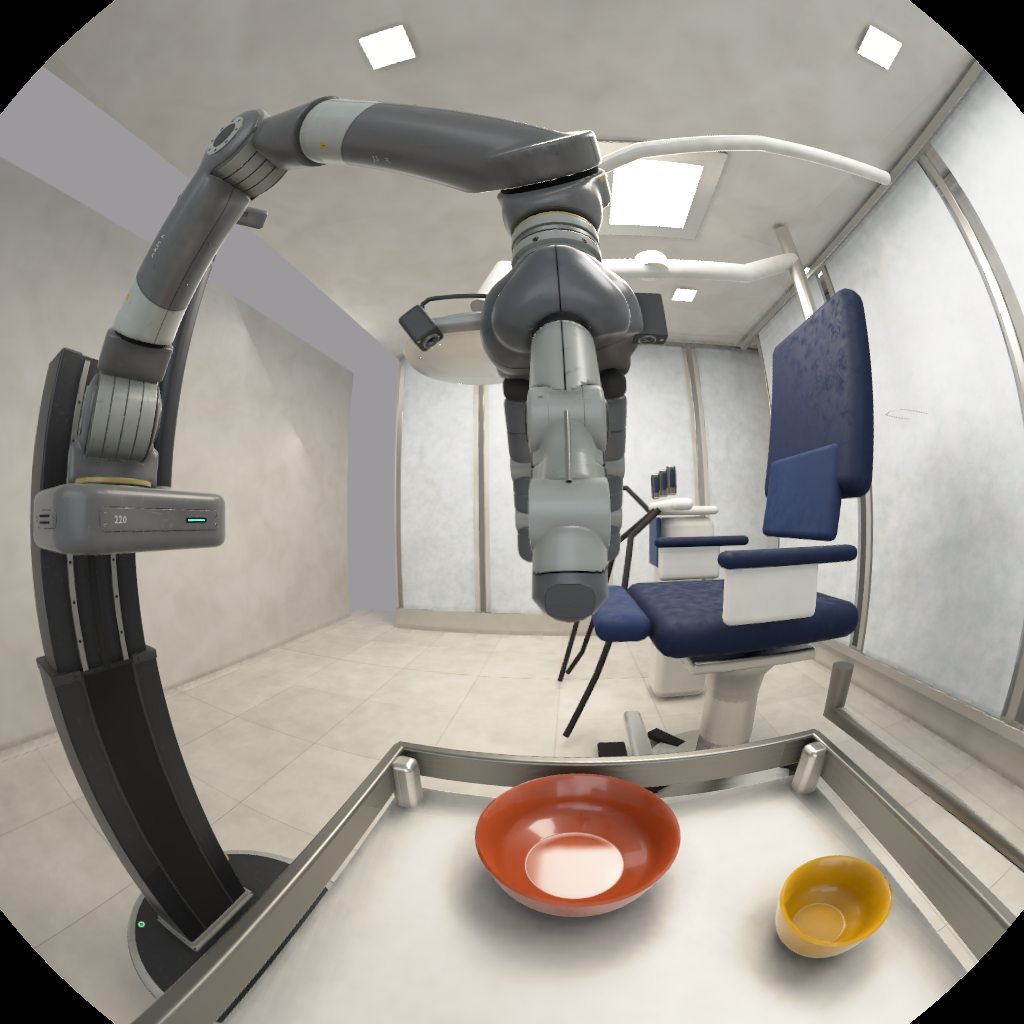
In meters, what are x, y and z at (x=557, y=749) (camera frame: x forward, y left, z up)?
(1.683, -0.226, -1.177)

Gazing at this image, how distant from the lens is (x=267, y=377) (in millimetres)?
2891

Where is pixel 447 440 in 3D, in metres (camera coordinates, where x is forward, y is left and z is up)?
(3.917, 0.660, 0.732)

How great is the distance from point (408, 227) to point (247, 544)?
269.3 cm

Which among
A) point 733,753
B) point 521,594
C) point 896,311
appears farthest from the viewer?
point 521,594

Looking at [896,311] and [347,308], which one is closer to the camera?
[896,311]

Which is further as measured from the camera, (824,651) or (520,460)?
(824,651)

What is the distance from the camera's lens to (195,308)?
51.4 cm

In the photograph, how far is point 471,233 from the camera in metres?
2.072

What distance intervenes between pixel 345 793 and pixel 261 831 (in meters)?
0.421

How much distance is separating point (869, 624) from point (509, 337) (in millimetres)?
2792

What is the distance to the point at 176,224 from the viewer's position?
0.238 m

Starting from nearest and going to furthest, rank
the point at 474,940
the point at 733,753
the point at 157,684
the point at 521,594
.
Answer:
the point at 474,940 < the point at 733,753 < the point at 157,684 < the point at 521,594

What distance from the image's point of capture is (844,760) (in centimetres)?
20.9

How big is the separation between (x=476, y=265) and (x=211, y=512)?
8.845 feet

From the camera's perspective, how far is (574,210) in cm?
19.7

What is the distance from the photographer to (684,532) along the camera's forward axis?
7.010 ft

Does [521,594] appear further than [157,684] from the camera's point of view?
Yes

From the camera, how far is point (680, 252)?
2.136 meters

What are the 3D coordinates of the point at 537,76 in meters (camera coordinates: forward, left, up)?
(0.895, -0.107, 1.829)

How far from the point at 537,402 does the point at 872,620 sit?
277.0 centimetres

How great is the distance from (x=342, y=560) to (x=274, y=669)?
6.217ft

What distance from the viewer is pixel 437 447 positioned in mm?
3931
